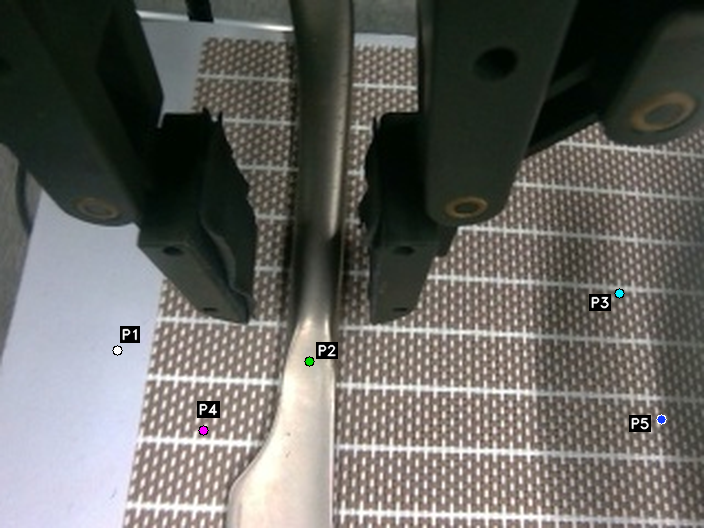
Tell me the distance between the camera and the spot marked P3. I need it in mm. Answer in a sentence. The camera is separated from the spot marked P3 by 116 mm.
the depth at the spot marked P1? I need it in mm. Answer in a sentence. The estimated depth of the spot marked P1 from the camera is 103 mm.
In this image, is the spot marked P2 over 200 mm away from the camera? No
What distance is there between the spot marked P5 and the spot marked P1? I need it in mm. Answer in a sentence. A string stretched from the spot marked P5 to the spot marked P1 would measure 122 mm.
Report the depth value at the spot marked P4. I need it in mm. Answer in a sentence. Along the camera's viewing axis, the spot marked P4 is 100 mm out.
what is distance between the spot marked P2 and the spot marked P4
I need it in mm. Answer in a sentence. In the real scene, the spot marked P2 and the spot marked P4 are separated by 26 mm, point to point.
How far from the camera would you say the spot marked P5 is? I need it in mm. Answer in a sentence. The estimated depth of the spot marked P5 from the camera is 108 mm.
